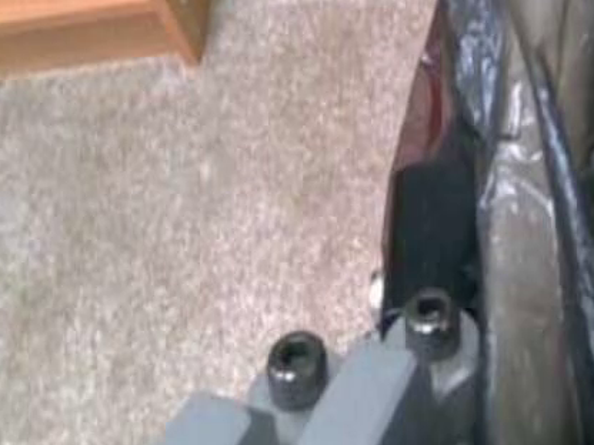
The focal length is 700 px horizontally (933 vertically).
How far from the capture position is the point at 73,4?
0.661m

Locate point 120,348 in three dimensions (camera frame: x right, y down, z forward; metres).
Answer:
(-0.134, 0.073, 0.603)

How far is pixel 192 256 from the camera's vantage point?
614mm

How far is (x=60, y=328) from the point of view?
62.6cm

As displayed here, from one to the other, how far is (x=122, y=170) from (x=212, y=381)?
0.184 metres

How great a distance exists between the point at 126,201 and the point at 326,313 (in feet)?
0.671

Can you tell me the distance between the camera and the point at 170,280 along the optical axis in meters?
0.612

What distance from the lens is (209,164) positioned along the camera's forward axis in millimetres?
640

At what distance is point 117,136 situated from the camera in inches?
26.84

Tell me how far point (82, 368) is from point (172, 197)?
0.123 meters

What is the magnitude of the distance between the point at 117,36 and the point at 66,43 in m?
0.052

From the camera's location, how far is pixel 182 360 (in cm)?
58.3

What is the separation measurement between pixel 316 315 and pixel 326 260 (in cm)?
3.6

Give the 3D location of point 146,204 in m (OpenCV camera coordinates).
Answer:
(-0.125, -0.013, 0.645)

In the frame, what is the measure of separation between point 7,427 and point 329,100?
316mm

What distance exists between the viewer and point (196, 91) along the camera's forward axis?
673mm

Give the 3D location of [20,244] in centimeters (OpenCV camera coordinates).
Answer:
(-23.2, 1.2, 66.8)

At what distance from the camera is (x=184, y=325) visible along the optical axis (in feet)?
1.946
